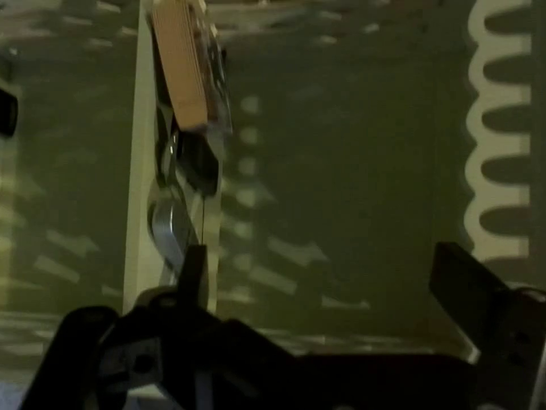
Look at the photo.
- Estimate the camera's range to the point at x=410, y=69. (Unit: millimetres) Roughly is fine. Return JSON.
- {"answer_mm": 555}
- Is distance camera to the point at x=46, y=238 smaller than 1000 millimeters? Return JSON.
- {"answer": true}
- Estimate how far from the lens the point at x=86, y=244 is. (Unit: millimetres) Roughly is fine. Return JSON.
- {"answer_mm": 576}
